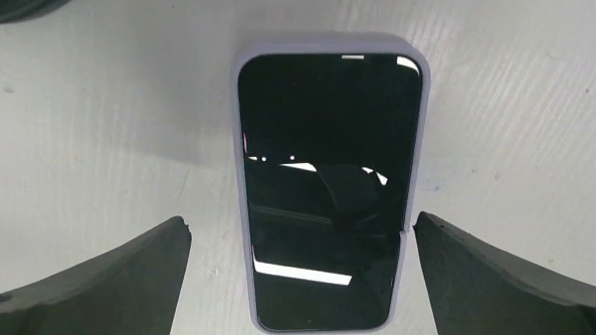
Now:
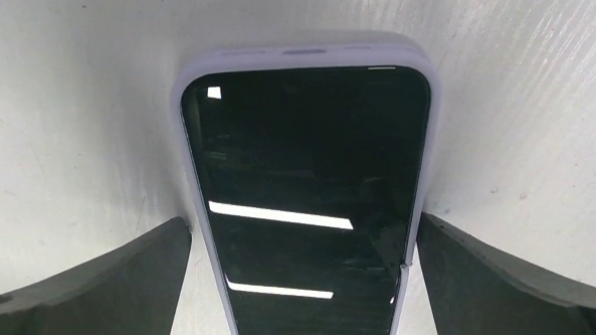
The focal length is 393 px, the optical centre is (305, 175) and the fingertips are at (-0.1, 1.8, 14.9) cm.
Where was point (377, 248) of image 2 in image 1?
[380, 218]
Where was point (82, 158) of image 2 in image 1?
[145, 129]
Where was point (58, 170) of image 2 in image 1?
[124, 140]
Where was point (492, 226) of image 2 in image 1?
[475, 204]
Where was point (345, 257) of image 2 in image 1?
[353, 223]
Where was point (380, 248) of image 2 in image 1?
[383, 218]
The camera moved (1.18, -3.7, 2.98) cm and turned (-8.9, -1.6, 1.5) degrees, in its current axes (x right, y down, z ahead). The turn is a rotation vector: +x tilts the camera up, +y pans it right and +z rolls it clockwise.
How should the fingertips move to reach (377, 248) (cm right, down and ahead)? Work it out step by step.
Same point in image 1: (380, 218)
Lens distortion: small
Corrected for the turn = (380, 218) rotated by (8.9, 1.6, -1.5) degrees = (391, 155)
Disparity in y = 155 − 248 = -93 px
Pixels from centre = 155 − 175 = -20 px
Depth = (focal length × move down − pixels from centre × move ahead) / disparity = (393 × (-3.7) − (-20) × 2.98) / (-93) = (-1454.1 − (-59.6)) / (-93) = -1394.5 / (-93) = 15.0 cm
Right of the camera = (x − centre x) × depth / focal length = (377 − 305) × 15.0 / 393 = 2.7 cm
Down from the camera = (y − centre y) × depth / focal length = (248 − 175) × 15.0 / 393 = 2.8 cm
From the fingertips = (right, down, depth) − fingertips = (2.7, 2.8, 15.0) − (-0.1, 1.8, 14.9) = (2.8, 1.0, 0.1) cm
Would the fingertips close on that exact spot? maybe
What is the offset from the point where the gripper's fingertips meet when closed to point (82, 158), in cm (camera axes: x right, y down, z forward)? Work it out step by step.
Same point in image 1: (145, 129)
Lens distortion: small
Corrected for the turn = (145, 129) rotated by (8.9, 1.6, -1.5) degrees = (151, 71)
Disparity in y = 71 − 158 = -87 px
Pixels from centre = 71 − 175 = -104 px
Depth = (focal length × move down − pixels from centre × move ahead) / disparity = (393 × (-3.7) − (-104) × 2.98) / (-87) = (-1454.1 − (-309.92)) / (-87) = -1144.18 / (-87) = 13.2 cm
Right of the camera = (x − centre x) × depth / focal length = (82 − 305) × 13.2 / 393 = -7.5 cm
Down from the camera = (y − centre y) × depth / focal length = (158 − 175) × 13.2 / 393 = -0.6 cm
From the fingertips = (right, down, depth) − fingertips = (-7.5, -0.6, 13.2) − (-0.1, 1.8, 14.9) = (-7.4, -2.4, -1.7) cm
Would the fingertips close on that exact spot? no
